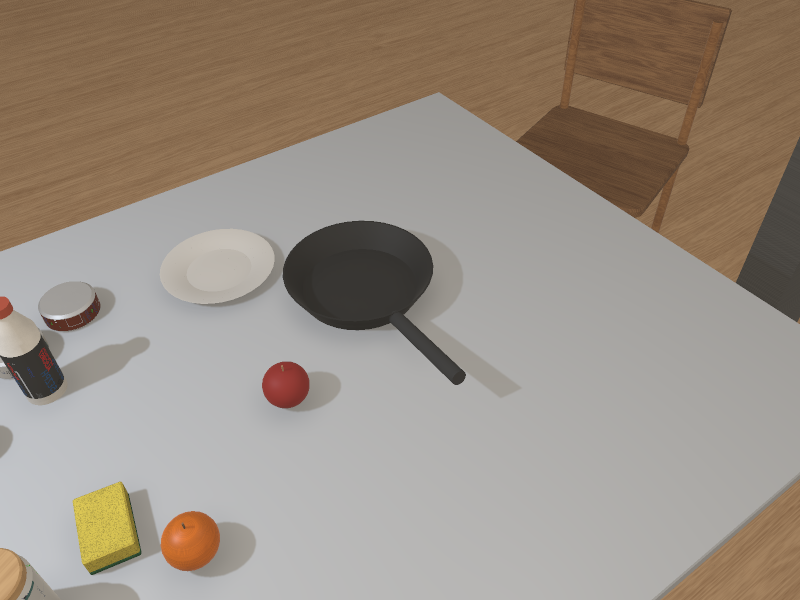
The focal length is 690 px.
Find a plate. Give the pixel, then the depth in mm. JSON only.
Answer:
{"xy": [217, 266], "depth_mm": 1175}

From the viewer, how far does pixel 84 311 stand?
42.02 inches

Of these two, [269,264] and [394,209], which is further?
[394,209]

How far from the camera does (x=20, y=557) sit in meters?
0.714

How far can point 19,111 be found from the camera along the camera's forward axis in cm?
317.4

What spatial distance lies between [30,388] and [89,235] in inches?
15.14

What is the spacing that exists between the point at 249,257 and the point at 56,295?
0.305 m

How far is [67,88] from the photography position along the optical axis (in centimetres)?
332.5

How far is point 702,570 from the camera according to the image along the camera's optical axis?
159.6 centimetres

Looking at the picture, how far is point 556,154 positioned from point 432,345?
4.031 ft

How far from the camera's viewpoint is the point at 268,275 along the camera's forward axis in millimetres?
1138

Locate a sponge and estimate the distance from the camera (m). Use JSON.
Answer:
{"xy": [106, 528], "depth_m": 0.807}

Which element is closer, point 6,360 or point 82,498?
point 82,498

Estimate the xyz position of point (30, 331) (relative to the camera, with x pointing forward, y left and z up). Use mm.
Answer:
(906, 483, -41)

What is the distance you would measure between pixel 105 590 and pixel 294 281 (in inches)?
20.26

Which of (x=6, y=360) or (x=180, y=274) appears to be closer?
(x=6, y=360)

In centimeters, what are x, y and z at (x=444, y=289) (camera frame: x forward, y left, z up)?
(113.0, -7.3, 1.7)

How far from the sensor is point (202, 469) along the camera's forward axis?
2.943ft

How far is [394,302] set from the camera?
110.5 centimetres
